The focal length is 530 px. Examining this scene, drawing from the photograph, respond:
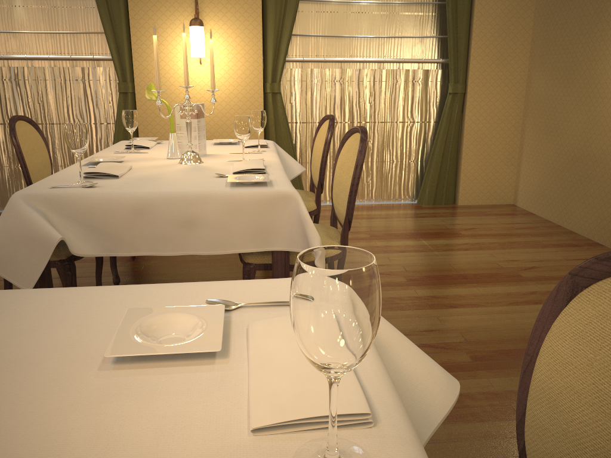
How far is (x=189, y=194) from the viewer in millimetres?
1941

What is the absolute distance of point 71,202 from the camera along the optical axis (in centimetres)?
189

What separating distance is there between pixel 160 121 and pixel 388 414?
4313 millimetres

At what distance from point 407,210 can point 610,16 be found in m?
2.12

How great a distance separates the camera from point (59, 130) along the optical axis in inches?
184

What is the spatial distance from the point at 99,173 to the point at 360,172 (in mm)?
1067

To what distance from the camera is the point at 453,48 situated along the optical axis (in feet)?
15.5

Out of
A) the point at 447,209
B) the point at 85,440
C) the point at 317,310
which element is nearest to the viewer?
the point at 317,310

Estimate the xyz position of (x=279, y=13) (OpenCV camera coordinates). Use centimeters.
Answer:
(-22, -182, 447)

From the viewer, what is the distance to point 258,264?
2.17 m

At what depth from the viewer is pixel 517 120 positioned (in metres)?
4.93

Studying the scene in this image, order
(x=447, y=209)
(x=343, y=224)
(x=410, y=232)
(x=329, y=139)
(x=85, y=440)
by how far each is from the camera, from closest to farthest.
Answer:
(x=85, y=440)
(x=343, y=224)
(x=329, y=139)
(x=410, y=232)
(x=447, y=209)

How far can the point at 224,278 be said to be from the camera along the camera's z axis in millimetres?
3179

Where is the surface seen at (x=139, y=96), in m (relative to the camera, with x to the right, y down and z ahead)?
(-1.41, -1.12, 4.50)

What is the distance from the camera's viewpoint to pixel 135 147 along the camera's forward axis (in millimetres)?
3104

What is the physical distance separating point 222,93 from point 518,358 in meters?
3.30

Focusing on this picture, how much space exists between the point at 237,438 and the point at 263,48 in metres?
4.38

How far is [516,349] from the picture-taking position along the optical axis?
7.68 ft

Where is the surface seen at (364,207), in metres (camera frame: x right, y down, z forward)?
(0.55, -0.21, 4.99)

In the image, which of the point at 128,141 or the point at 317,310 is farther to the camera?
the point at 128,141

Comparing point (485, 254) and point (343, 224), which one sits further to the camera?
point (485, 254)

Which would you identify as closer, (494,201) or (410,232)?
(410,232)

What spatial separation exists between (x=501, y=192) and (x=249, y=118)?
11.1 ft
